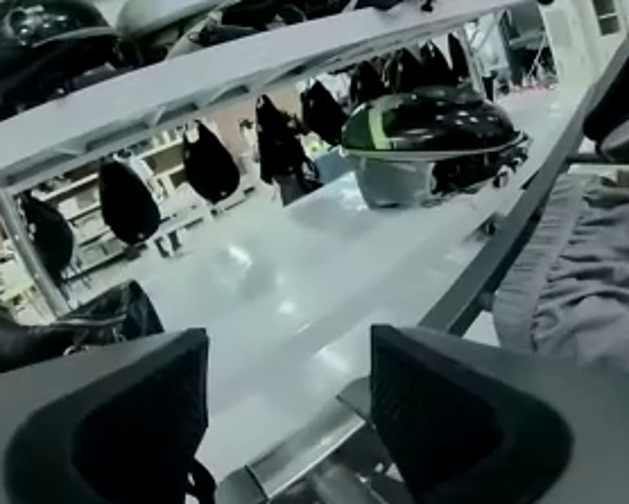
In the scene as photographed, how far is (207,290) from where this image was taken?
0.80 m

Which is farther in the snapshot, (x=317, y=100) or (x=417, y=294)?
(x=317, y=100)

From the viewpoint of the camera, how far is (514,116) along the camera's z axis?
112.4cm

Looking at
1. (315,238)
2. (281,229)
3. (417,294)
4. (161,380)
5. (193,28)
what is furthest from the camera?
(281,229)

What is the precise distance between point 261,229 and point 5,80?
81.7cm

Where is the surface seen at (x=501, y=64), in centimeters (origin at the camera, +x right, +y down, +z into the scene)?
(290.0, -264.5, 428.9)

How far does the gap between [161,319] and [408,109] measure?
2.423 feet

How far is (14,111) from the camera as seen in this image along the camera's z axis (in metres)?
0.29

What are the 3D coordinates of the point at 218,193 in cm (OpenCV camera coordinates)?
(-28.5, -16.8, 97.5)

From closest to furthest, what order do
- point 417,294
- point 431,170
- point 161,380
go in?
1. point 161,380
2. point 417,294
3. point 431,170

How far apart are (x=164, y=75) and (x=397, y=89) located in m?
1.18

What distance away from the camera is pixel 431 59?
4.406 feet

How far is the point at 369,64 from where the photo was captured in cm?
119.2

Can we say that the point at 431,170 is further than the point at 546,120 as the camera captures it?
No

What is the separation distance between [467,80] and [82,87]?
1675 mm

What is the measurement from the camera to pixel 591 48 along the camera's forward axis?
978 mm

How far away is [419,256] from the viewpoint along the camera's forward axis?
63.0cm

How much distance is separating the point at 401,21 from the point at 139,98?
0.46m

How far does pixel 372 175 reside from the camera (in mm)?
792

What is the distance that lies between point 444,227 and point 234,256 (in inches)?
21.58

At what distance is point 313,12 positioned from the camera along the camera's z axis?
542 mm

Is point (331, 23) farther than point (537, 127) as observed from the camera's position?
No

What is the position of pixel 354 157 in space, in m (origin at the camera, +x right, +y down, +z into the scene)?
(0.099, -0.227, 0.804)
